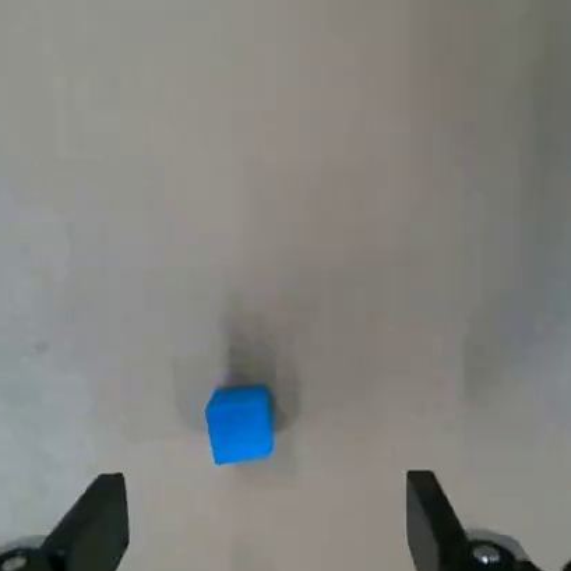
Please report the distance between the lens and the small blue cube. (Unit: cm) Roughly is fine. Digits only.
17

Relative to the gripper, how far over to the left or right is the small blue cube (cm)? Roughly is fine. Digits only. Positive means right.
-1

